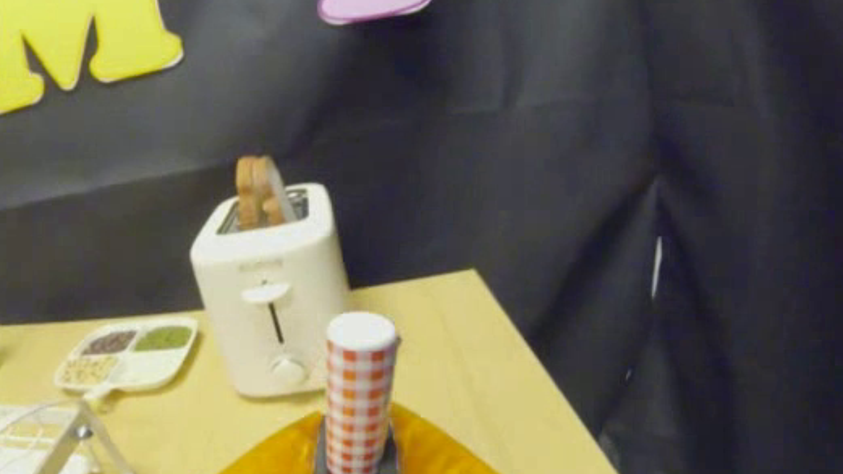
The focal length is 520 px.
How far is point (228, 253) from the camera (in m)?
0.41
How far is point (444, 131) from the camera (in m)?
0.78
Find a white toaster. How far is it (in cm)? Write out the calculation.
Location: (274, 288)
Edges: (204, 307), (345, 279)
Size in the image = sqrt((345 - 204)^2 + (307 - 279)^2) = 144 px
Actual size: about 12.4 cm
Depth = focal length * actual size / size in the image = 520 * 12.4 / 144 = 44.8 cm
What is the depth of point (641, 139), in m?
0.78
